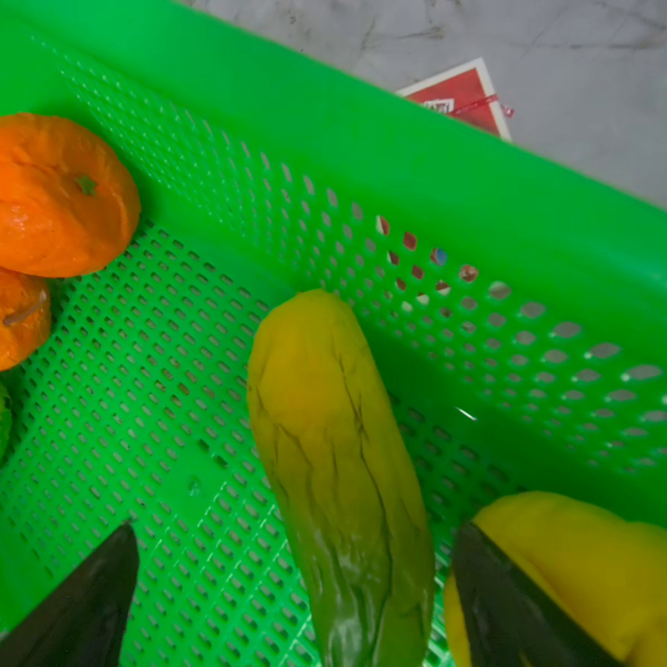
Reading the picture as a north-up map, is the green-yellow oblong fruit at (339, 462) further north than the large orange at (46, 194)? no
A guess about which side of the yellow round fruit at (607, 578) the green-yellow oblong fruit at (339, 462) is on turned out incorrect. Which side was guessed, left or right? right
Of the two upright gridlines in a rule-of-thirds overlay, which one, left or right, is more distant from the large orange at (46, 194)? right
With two side-by-side cameras at this spot, which would have the bigger pixel offset between views: the large orange at (46, 194) or the yellow round fruit at (607, 578)? the yellow round fruit
Moving leftward in the image from the large orange at (46, 194), is the gripper heading away from or toward the yellow round fruit at (607, 578)? away from
If y increases upward from the bottom of the image, is the y of the large orange at (46, 194) minus the y of the green-yellow oblong fruit at (339, 462) negative or positive? positive
